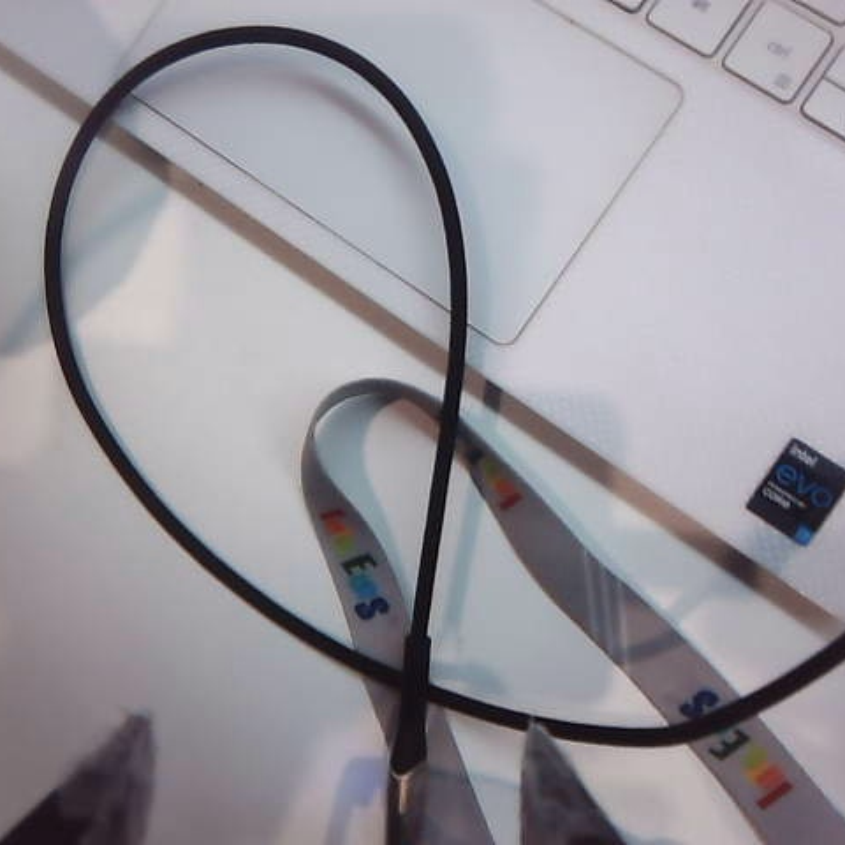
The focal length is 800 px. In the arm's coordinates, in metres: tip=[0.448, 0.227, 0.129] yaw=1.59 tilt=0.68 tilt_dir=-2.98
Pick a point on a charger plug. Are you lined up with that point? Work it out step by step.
Charger plug: pixel (407, 778)
Going straight down, the gripper lands at: (414, 636)
Offset right in the image ≈ -0.001 m
Offset up in the image ≈ -0.030 m
Image right, in the arm's axes = (cos(yaw), sin(yaw)) = (cos(1.59), sin(1.59)) = (-0.019, 1.000)
Image up, in the arm's axes = (-sin(yaw), cos(yaw)) = (-1.000, -0.019)
Move = offset right × image right + offset up × image up = -0.001 × (-0.019, 1.000) + (-0.030) × (-1.000, -0.019) = (0.030, 0.000) m
New position = tip + move = (0.448, 0.227) + (0.030, 0.000) = (0.478, 0.227) m
Distance to move = √(0.030² + 0.000²) = 0.030 m
Lined up (within 0.02 m)? 0.030 ≥ 0.02, so no
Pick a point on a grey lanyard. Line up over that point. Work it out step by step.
Grey lanyard: pixel (349, 562)
Going straight down, the gripper lands at: (414, 636)
Offset right in the image ≈ -0.015 m
Offset up in the image ≈ 0.015 m
Image right, in the arm's axes = (cos(yaw), sin(yaw)) = (cos(1.59), sin(1.59)) = (-0.019, 1.000)
Image up, in the arm's axes = (-sin(yaw), cos(yaw)) = (-1.000, -0.019)
Move = offset right × image right + offset up × image up = -0.015 × (-0.019, 1.000) + 0.015 × (-1.000, -0.019) = (-0.015, -0.015) m
New position = tip + move = (0.448, 0.227) + (-0.015, -0.015) = (0.433, 0.212) m
Distance to move = √((-0.015)² + (-0.015)²) = 0.021 m
Lined up before moving (within 0.02 m)? 0.021 ≥ 0.02, so no
